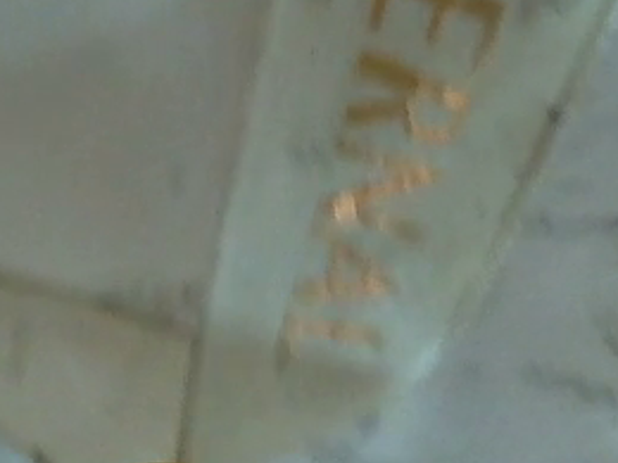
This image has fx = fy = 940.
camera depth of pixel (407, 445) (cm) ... 12.0
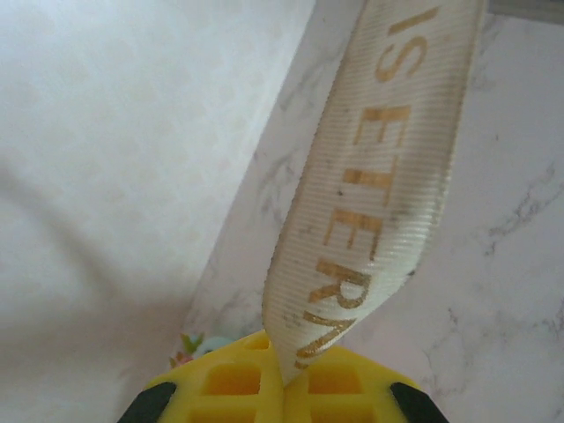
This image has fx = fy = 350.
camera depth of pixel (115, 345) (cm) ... 55.6
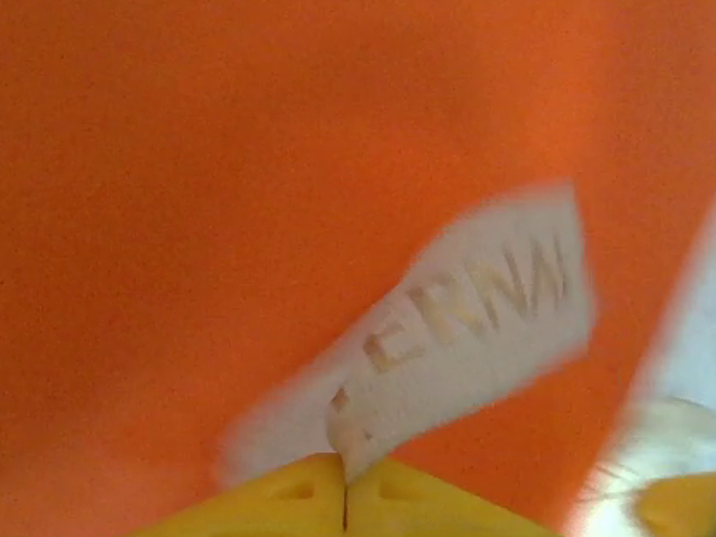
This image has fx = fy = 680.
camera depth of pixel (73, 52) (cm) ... 12.3
